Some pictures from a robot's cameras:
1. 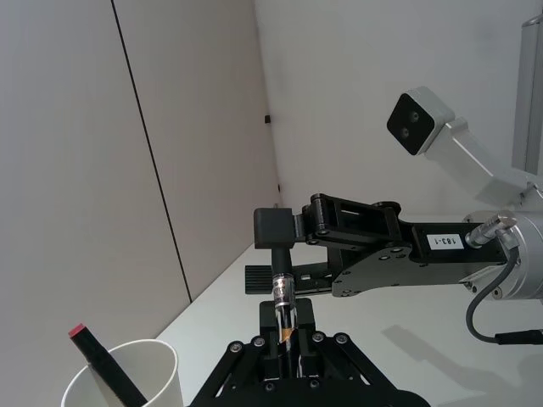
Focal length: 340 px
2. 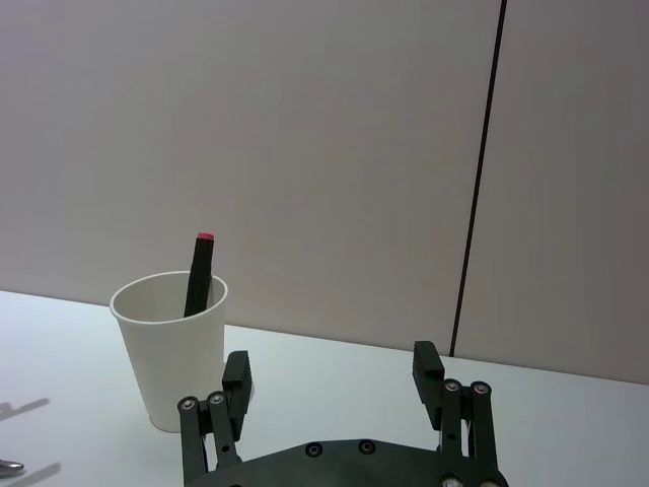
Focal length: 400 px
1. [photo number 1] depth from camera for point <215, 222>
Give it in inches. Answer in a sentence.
The distance between the camera and point <215, 222> comes out to 25.2 inches.
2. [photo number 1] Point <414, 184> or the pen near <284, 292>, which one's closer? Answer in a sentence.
Checking the pen near <284, 292> against point <414, 184>, the one with less depth is the pen near <284, 292>.
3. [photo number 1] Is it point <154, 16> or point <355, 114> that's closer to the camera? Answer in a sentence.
In the comparison between point <154, 16> and point <355, 114>, the closer to the camera is point <154, 16>.
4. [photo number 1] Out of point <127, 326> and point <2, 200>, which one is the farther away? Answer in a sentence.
Checking point <127, 326> against point <2, 200>, the farther from the camera turns out to be point <127, 326>.
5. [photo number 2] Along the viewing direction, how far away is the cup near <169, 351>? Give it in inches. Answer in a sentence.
Looking through the camera, the cup near <169, 351> is about 11.4 inches away.
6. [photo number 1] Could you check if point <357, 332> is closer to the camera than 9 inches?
No.
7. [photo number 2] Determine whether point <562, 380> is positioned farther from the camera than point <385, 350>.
No.
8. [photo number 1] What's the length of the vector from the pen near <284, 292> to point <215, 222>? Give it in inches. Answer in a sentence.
From the pen near <284, 292> to point <215, 222> it is 19.0 inches.
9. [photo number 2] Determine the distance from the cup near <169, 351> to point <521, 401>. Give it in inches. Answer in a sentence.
Taking depth into account, the cup near <169, 351> and point <521, 401> are 12.2 inches apart.
